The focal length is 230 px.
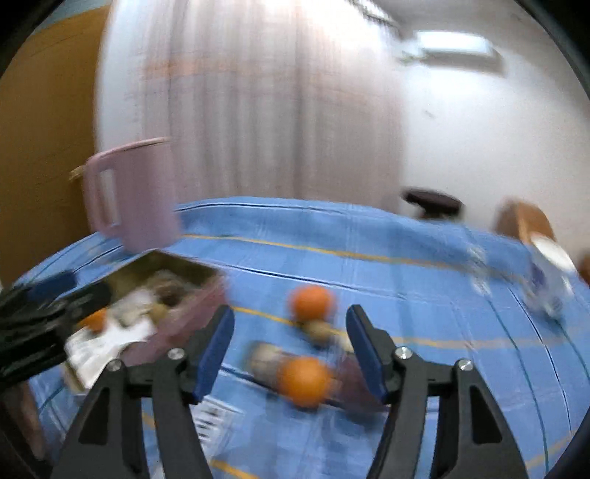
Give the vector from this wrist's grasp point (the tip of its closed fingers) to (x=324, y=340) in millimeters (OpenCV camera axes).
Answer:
(31, 43, 60)

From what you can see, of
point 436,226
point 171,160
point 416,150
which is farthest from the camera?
point 416,150

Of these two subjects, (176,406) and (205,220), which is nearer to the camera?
(176,406)

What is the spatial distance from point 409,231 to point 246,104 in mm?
1087

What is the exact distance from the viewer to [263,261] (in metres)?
0.341

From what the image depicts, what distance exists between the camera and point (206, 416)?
0.129m

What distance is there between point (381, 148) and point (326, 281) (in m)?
2.068

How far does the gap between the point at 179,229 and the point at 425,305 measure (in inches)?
18.19

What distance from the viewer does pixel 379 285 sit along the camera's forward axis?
280 mm

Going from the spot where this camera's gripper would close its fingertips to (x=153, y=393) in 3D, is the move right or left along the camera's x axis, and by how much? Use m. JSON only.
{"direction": "left", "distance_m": 0.044}

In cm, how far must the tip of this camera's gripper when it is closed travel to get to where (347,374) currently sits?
5.8

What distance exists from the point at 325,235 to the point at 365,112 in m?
1.768

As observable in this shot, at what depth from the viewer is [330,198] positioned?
1.618m

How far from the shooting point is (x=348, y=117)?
4.785 feet

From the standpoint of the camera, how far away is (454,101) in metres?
1.446

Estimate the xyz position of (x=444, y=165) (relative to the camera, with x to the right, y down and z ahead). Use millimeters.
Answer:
(1666, -925, 1851)

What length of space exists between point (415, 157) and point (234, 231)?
2447mm

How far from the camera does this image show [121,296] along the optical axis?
242mm

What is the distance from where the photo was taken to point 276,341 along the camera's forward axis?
20.4cm

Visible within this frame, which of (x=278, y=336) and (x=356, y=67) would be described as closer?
(x=278, y=336)

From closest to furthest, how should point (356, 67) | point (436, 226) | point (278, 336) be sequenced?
point (278, 336)
point (436, 226)
point (356, 67)

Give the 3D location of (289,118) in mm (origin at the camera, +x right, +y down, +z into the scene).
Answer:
(6, -807, 1189)

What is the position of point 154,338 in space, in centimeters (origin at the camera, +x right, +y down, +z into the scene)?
(-10.5, 6.8, 14.6)

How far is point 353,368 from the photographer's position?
0.428 feet

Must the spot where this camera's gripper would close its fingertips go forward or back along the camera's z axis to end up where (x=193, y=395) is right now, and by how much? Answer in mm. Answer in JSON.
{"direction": "back", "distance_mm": 70}

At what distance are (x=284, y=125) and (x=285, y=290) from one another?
1.211m

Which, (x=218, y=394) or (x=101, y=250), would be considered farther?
(x=101, y=250)
